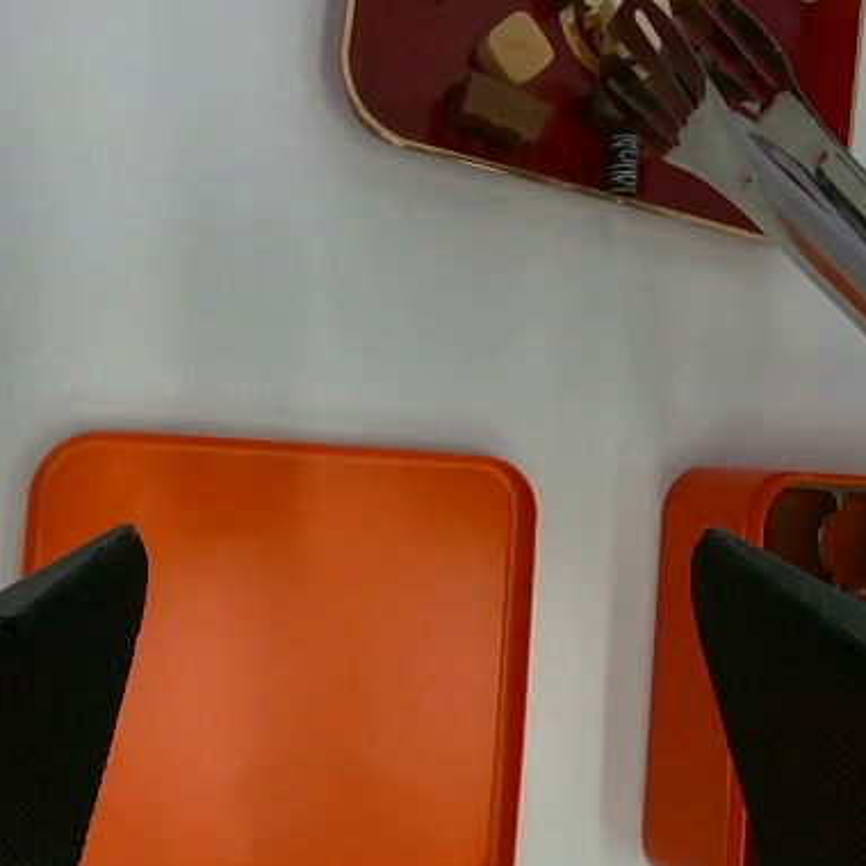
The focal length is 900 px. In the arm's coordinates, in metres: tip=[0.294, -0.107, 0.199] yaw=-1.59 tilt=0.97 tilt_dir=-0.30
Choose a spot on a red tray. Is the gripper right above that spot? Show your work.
Red tray: at (413, 39)
Spot straight below the gripper: (232, 513)
Error right in the picture: about 0.067 m
Error up in the picture: about 0.181 m
Picture right, in the arm's axes = (cos(yaw), sin(yaw)) = (cos(-1.59), sin(-1.59)) = (-0.019, -1.000)
Picture up, in the arm's axes = (-sin(yaw), cos(yaw)) = (1.000, -0.019)
Move = error right * picture right + error up * picture up = 0.067 * (-0.019, -1.000) + 0.181 * (1.000, -0.019) = (0.180, -0.070) m
Goal = tip + move = (0.294, -0.107) + (0.180, -0.070) = (0.474, -0.177) m
Length of the move = sqrt(0.180^2 + (-0.070)^2) = 0.193 m
Lined up (within 0.02 m)? 0.193 >= 0.02, so no
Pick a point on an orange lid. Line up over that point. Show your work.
Orange lid: at (311, 789)
Spot straight below the gripper: (232, 513)
Error right in the picture: about 0.030 m
Error up in the picture: about -0.102 m
Picture right, in the arm's axes = (cos(yaw), sin(yaw)) = (cos(-1.59), sin(-1.59)) = (-0.019, -1.000)
Picture up, in the arm's axes = (-sin(yaw), cos(yaw)) = (1.000, -0.019)
Move = error right * picture right + error up * picture up = 0.030 * (-0.019, -1.000) + (-0.102) * (1.000, -0.019) = (-0.103, -0.028) m
Goal = tip + move = (0.294, -0.107) + (-0.103, -0.028) = (0.191, -0.135) m
Length of the move = sqrt((-0.103)^2 + (-0.028)^2) = 0.107 m
Lined up before the move (within 0.02 m)? 0.107 >= 0.02, so no
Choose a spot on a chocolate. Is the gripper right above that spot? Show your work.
Chocolate: at (484, 105)
Spot straight below the gripper: (232, 513)
Error right in the picture: about 0.088 m
Error up in the picture: about 0.152 m
Picture right, in the arm's axes = (cos(yaw), sin(yaw)) = (cos(-1.59), sin(-1.59)) = (-0.019, -1.000)
Picture up, in the arm's axes = (-sin(yaw), cos(yaw)) = (1.000, -0.019)
Move = error right * picture right + error up * picture up = 0.088 * (-0.019, -1.000) + 0.152 * (1.000, -0.019) = (0.150, -0.091) m
Goal = tip + move = (0.294, -0.107) + (0.150, -0.091) = (0.444, -0.198) m
Length of the move = sqrt(0.150^2 + (-0.091)^2) = 0.175 m
Lined up (within 0.02 m)? 0.175 >= 0.02, so no
